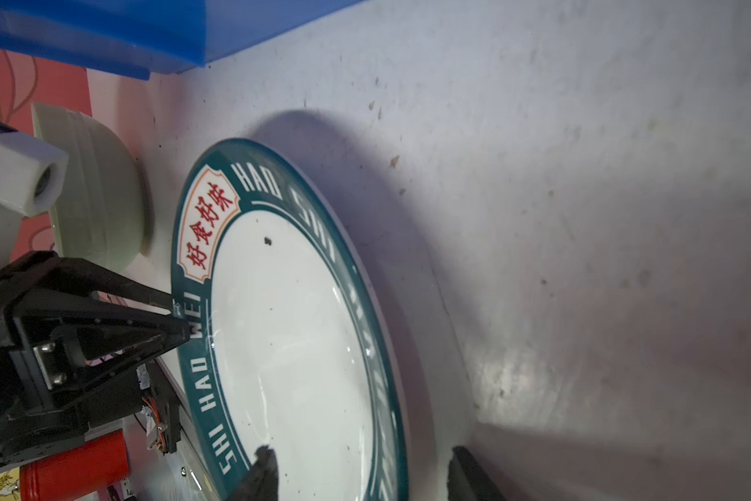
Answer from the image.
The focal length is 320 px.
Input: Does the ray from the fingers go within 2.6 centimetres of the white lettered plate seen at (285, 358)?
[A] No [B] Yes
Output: A
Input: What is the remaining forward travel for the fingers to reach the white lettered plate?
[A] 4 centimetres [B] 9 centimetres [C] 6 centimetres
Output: C
